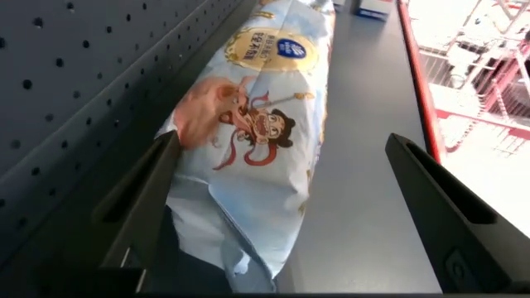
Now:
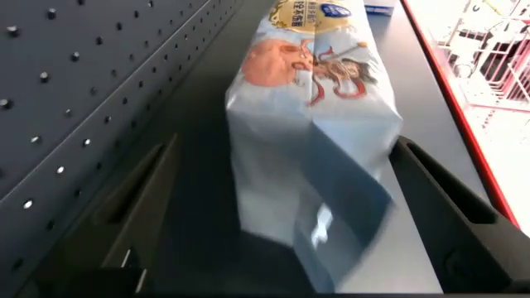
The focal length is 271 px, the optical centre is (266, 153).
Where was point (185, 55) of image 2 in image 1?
[177, 55]
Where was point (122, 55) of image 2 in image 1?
[112, 57]
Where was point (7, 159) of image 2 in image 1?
out of view
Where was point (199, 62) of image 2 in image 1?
[191, 61]
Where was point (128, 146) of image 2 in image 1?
[114, 142]
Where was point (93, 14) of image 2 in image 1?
[84, 21]
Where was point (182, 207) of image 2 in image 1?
hidden
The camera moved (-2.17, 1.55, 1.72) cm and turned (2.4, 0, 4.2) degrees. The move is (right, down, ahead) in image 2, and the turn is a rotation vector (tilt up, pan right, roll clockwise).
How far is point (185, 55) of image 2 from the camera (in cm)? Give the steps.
In image 1: (177, 55)
Lens distortion: small
Without the rotation = (177, 55) rotated by (-2.4, 0, -4.2) degrees = (172, 74)
Disparity in y = 74 − 55 = 19 px
Pixels from centre = 74 − 153 = -79 px
Depth = (focal length × move down − pixels from centre × move ahead) / disparity = (271 × 1.55 − (-79) × 1.72) / 19 = (420.05 − (-135.88)) / 19 = 555.93 / 19 = 29.3 cm
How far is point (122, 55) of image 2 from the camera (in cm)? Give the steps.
In image 1: (112, 57)
Lens distortion: small
Without the rotation = (112, 57) rotated by (-2.4, 0, -4.2) degrees = (108, 81)
Disparity in y = 81 − 55 = 26 px
Pixels from centre = 81 − 153 = -72 px
Depth = (focal length × move down − pixels from centre × move ahead) / disparity = (271 × 1.55 − (-72) × 1.72) / 26 = (420.05 − (-123.84)) / 26 = 543.89 / 26 = 20.9 cm
